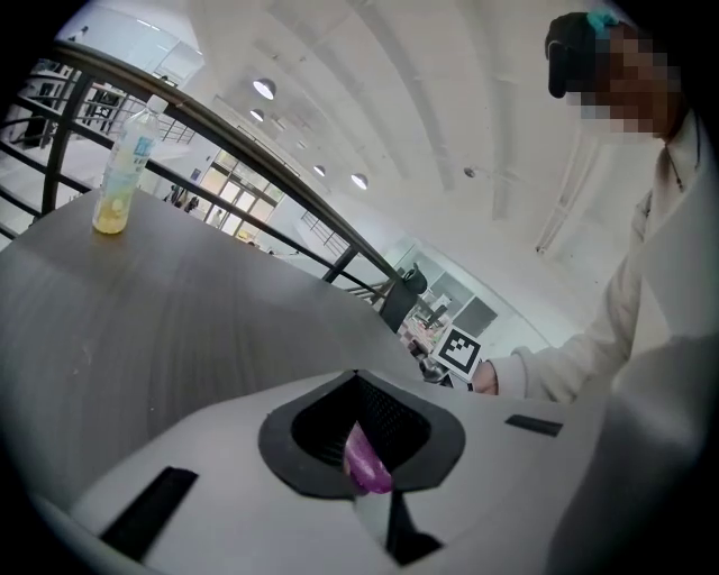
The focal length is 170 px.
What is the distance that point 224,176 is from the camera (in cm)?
469.8

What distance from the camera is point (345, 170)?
593.2cm

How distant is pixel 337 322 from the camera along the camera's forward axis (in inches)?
21.11

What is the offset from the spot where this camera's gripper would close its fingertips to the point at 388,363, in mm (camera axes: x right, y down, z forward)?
(100, 213, 433)

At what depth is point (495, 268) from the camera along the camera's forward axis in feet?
9.177

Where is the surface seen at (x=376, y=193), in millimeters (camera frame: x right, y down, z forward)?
(660, -2996, 5068)

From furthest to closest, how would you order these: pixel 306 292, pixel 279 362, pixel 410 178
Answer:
pixel 410 178 → pixel 306 292 → pixel 279 362

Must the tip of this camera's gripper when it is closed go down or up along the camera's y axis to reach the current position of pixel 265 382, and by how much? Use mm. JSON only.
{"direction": "down", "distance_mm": 86}

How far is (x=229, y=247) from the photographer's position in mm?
385

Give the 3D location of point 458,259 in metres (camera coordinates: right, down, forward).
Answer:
(2.198, -0.555, 3.286)

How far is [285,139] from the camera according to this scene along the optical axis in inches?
181.08

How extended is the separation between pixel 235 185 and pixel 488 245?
332.66 inches

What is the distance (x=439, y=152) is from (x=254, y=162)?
3912mm

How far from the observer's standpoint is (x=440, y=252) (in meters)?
3.553

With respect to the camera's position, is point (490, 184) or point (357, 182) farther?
point (357, 182)

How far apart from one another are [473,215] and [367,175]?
156.49 inches

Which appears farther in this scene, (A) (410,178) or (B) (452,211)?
(A) (410,178)

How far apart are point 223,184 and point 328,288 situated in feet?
24.521

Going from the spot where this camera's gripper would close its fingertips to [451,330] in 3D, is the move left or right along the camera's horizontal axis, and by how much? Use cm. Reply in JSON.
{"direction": "right", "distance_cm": 13.6}

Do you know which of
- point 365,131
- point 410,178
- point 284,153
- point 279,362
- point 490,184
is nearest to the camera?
point 279,362

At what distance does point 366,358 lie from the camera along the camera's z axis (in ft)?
1.546

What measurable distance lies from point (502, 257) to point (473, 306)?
1914 mm

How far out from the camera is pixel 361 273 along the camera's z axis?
3.276m

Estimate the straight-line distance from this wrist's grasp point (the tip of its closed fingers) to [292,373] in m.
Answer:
0.209

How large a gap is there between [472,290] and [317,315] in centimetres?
513.2

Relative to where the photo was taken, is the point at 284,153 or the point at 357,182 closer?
the point at 357,182

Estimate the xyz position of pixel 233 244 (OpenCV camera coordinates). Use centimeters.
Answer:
(-34.9, -11.8, 40.9)
